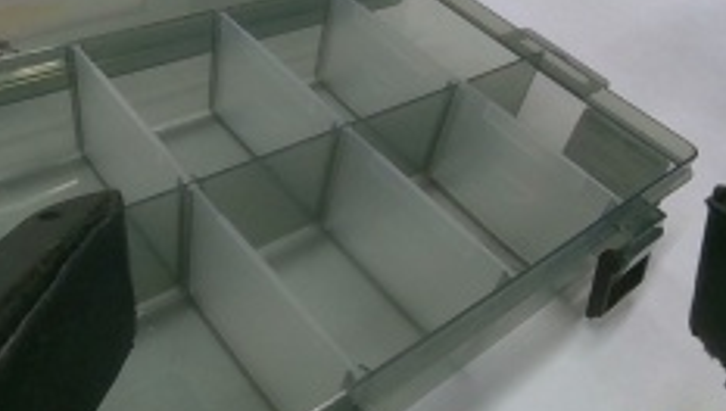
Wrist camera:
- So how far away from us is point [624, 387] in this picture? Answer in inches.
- Roughly 7.8 in.
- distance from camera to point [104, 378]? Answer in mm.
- I'd say 84 mm.
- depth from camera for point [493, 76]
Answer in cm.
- It's 22.8 cm away.
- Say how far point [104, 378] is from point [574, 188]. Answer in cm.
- I get 14.8 cm.
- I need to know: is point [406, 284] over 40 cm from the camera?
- Nope.
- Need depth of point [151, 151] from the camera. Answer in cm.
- It's 17.0 cm away.
